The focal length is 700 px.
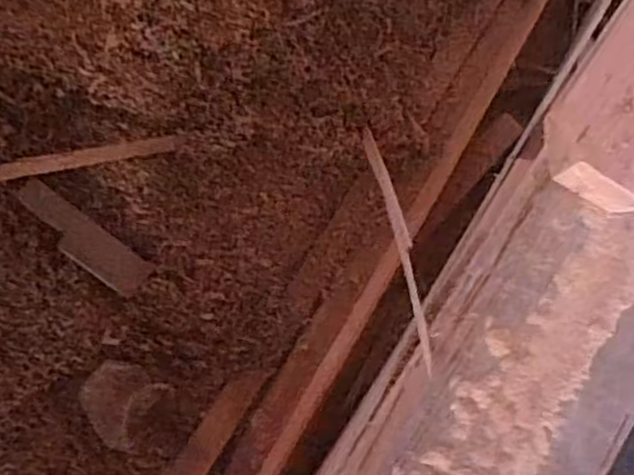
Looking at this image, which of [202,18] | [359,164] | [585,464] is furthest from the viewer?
[359,164]

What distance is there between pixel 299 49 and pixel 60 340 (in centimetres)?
40.6

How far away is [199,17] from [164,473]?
48.5cm

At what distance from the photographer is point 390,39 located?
841 millimetres

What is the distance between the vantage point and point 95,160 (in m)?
0.721

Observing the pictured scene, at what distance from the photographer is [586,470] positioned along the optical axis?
0.438 m

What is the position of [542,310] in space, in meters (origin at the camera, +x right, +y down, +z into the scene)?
(0.144, 0.047, 0.455)

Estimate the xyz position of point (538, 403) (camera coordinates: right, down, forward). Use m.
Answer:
(0.138, 0.104, 0.445)

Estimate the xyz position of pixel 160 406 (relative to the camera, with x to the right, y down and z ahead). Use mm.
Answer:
(-168, 182, 751)

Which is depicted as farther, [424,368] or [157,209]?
[157,209]

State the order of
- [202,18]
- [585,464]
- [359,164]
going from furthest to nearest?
[359,164], [202,18], [585,464]

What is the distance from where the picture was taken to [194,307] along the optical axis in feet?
2.501

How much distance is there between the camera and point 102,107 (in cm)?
73.0

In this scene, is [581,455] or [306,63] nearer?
[581,455]

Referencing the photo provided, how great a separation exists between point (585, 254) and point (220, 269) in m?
0.421

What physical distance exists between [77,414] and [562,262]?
0.516 meters

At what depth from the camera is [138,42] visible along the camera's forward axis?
0.714m

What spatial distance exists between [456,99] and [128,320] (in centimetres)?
47.3

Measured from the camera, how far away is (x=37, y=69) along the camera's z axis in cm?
70.1

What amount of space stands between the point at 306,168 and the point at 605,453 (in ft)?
1.493

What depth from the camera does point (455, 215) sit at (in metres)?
0.878

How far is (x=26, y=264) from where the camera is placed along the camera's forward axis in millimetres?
713
